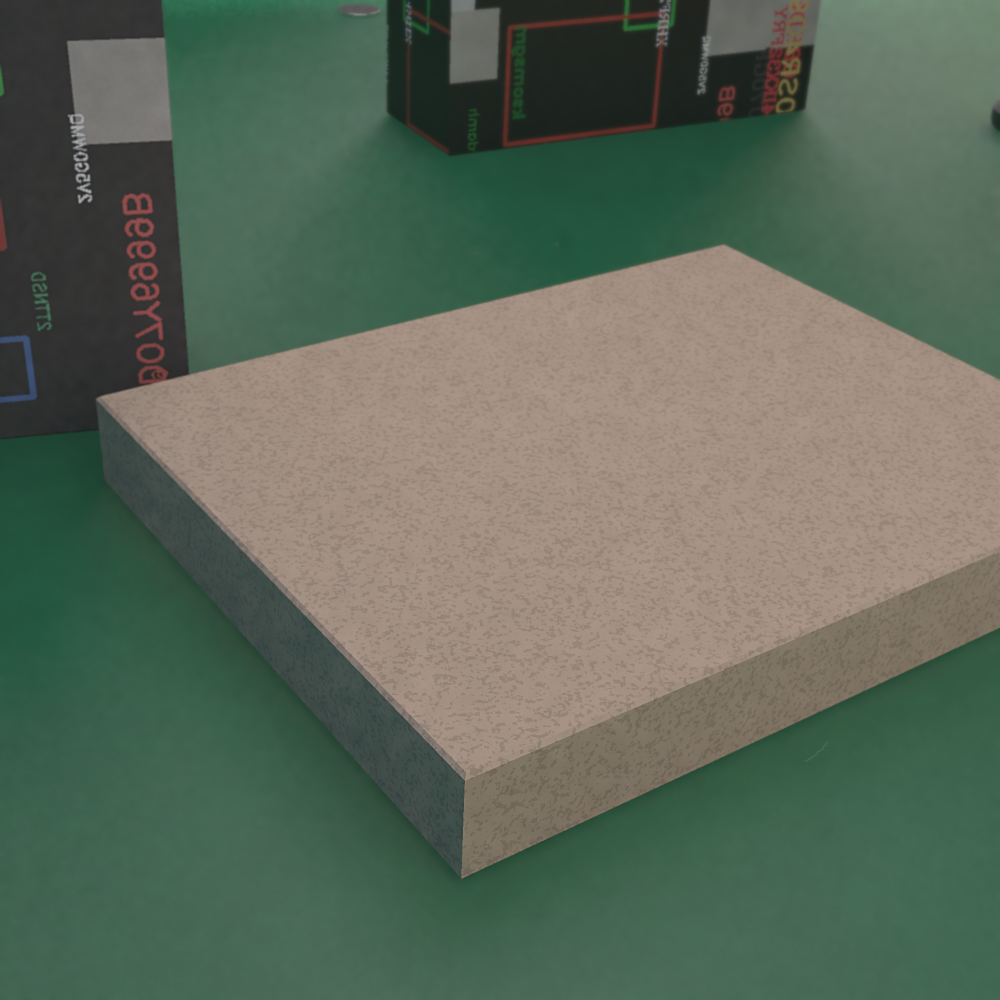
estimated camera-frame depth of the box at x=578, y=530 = 12.6 inches
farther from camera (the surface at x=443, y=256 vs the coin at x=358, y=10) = The coin at x=358, y=10
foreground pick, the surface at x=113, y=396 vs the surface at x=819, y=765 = The surface at x=819, y=765
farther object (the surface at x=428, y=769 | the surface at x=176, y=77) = The surface at x=176, y=77
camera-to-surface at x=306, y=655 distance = 11.6 inches
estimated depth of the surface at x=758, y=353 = 15.6 inches
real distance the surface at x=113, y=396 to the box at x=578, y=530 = 4.7 inches
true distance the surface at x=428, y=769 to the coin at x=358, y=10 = 23.4 inches
